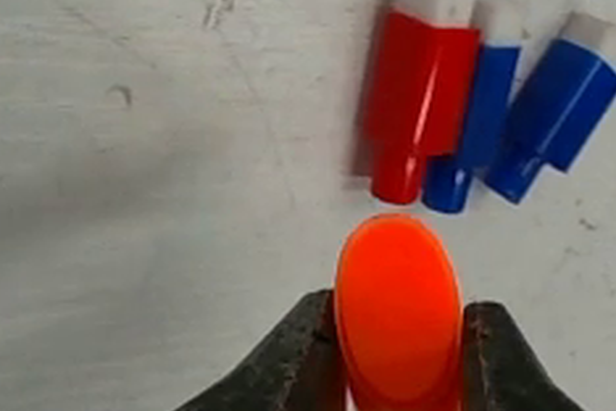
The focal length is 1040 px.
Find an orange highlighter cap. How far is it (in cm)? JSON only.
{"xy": [398, 304], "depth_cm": 13.0}
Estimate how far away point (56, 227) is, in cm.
15.8
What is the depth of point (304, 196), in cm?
18.6
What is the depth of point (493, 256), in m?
0.226
